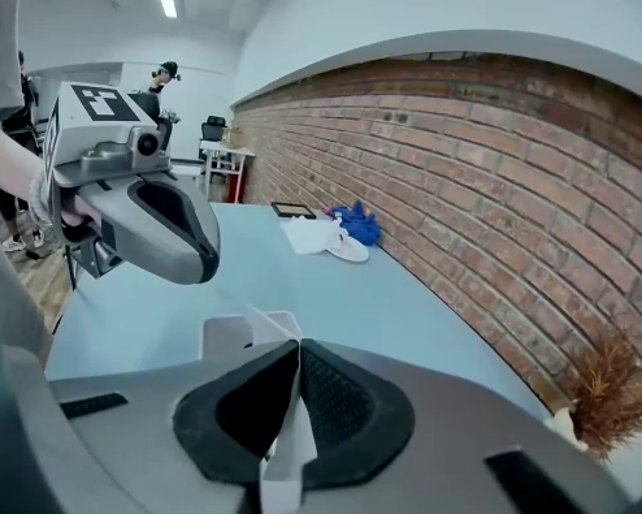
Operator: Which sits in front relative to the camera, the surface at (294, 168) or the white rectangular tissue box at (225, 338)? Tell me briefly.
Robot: the white rectangular tissue box at (225, 338)
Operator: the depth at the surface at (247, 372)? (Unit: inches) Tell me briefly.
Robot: Roughly 3 inches from the viewpoint.
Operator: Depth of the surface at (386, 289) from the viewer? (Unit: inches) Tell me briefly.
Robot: 19 inches from the camera.
